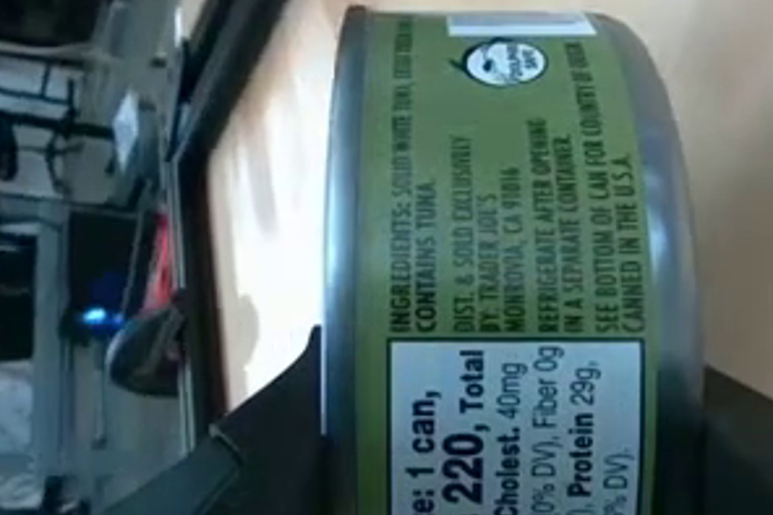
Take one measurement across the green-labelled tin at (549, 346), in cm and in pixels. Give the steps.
Physical size ≈ 3.5 cm
Opposite edges: (325, 346), (698, 346)
Size in pixels = 698 - 325 = 373 px
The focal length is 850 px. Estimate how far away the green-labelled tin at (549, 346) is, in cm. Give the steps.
Depth = focal length * physical size / size in pixels = 850 * 3.5 / 373 = 8.0 cm
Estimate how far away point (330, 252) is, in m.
0.082
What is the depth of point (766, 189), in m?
0.127
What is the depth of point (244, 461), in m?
0.069
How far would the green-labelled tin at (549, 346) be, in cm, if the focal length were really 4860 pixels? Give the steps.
Depth = focal length * physical size / size in pixels = 4860 * 3.5 / 373 = 45.6 cm
